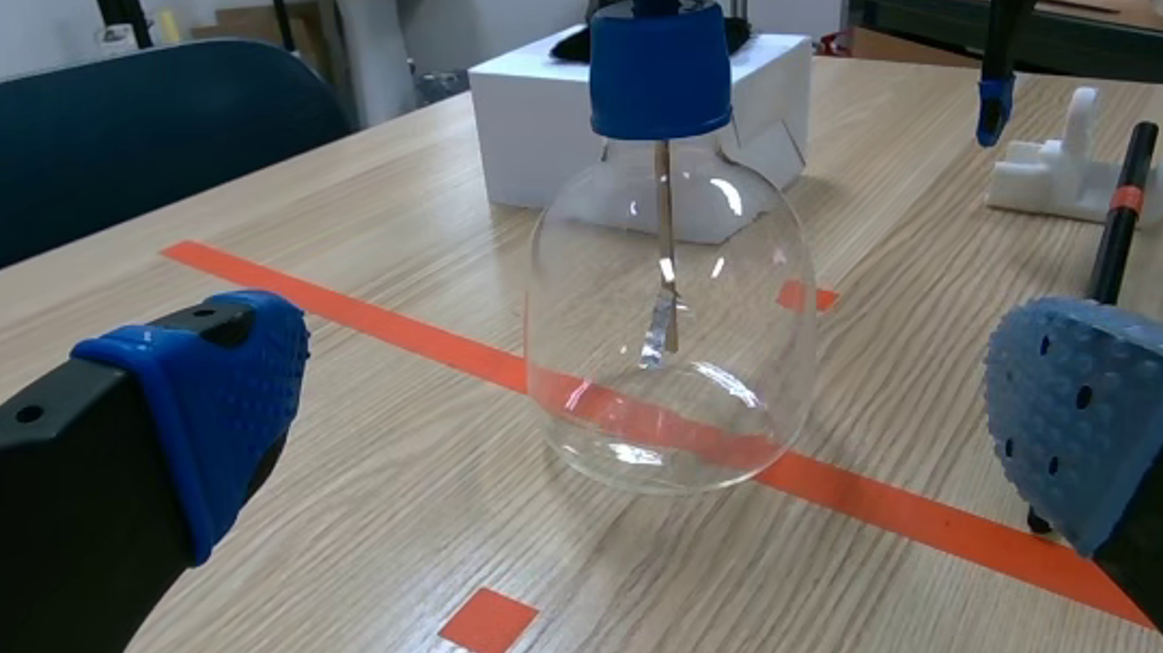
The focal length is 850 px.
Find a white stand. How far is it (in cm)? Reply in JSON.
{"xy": [382, 87], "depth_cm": 241.3}
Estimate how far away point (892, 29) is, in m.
1.092
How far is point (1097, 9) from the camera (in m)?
0.778
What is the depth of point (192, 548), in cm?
9.5
